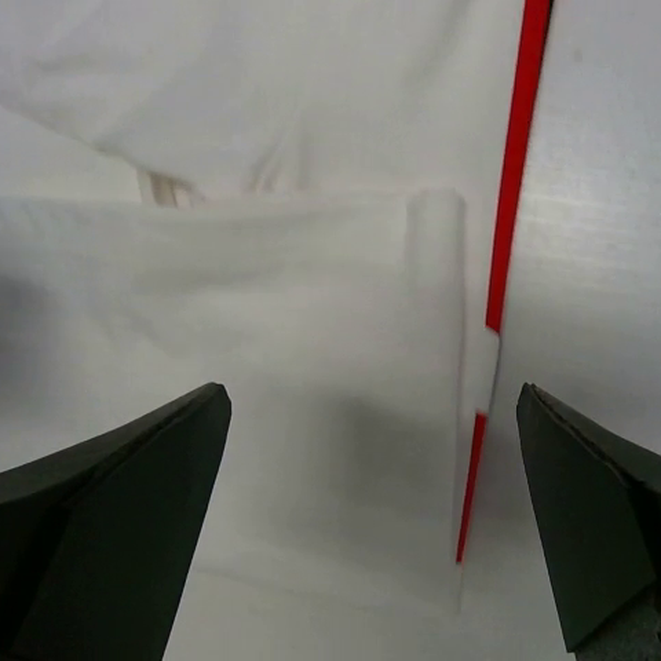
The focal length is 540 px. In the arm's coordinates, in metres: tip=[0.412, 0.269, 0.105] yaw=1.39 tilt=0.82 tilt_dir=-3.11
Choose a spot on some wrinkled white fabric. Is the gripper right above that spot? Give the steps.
Wrinkled white fabric: at (320, 309)
Going straight down, the gripper lands at: (424, 360)
Error right in the image ~ -0.047 m
Error up in the image ~ 0.022 m
Image right, in the arm's axes = (cos(yaw), sin(yaw)) = (cos(1.39), sin(1.39)) = (0.180, 0.984)
Image up, in the arm's axes = (-sin(yaw), cos(yaw)) = (-0.984, 0.180)
Move = error right * image right + error up * image up = -0.047 * (0.180, 0.984) + 0.022 * (-0.984, 0.180) = (-0.030, -0.042) m
Target = tip + move = (0.412, 0.269) + (-0.030, -0.042) = (0.382, 0.227) m
Distance to move = sqrt((-0.030)**2 + (-0.042)**2) = 0.052 m
Lined up (within 0.02 m)? 0.052 >= 0.02, so no
